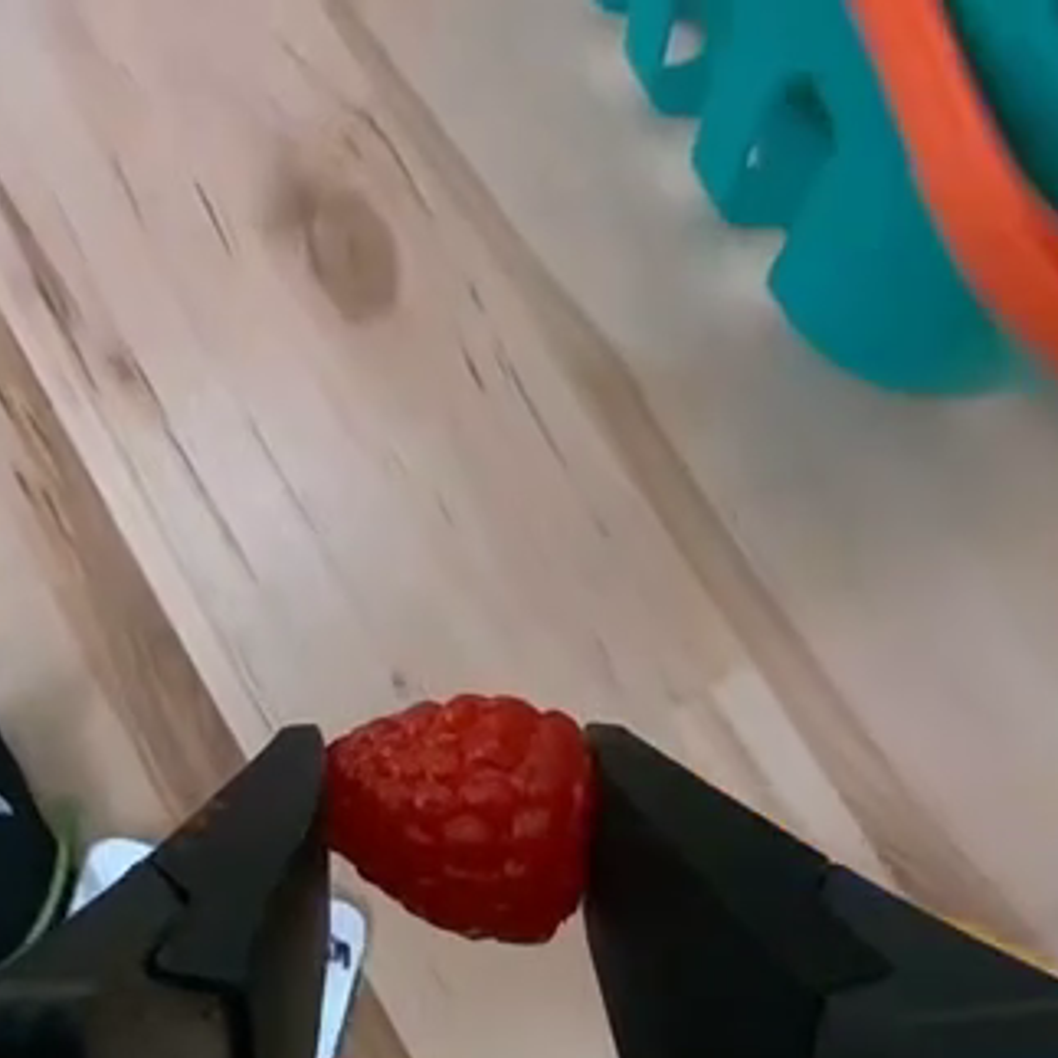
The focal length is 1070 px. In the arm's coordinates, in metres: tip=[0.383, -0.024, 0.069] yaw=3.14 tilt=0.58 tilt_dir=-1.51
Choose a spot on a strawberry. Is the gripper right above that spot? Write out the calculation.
Strawberry: pixel (456, 781)
Spot straight below the gripper: (471, 783)
Offset right in the picture ≈ -0.001 m
Offset up in the picture ≈ 0.000 m
Picture right, in the arm's axes = (cos(yaw), sin(yaw)) = (cos(3.14), sin(3.14)) = (-1.000, 0.002)
Picture up, in the arm's axes = (-sin(yaw), cos(yaw)) = (-0.002, -1.000)
Move = offset right × picture right + offset up × picture up = -0.001 × (-1.000, 0.002) + 0.000 × (-0.002, -1.000) = (0.001, 0.000) m
Goal = tip + move = (0.383, -0.024) + (0.001, 0.000) = (0.384, -0.024) m
Length of the move = √(0.001² + 0.000²) = 0.001 m
Lined up (within 0.02 m)? 0.001 < 0.02, so yes
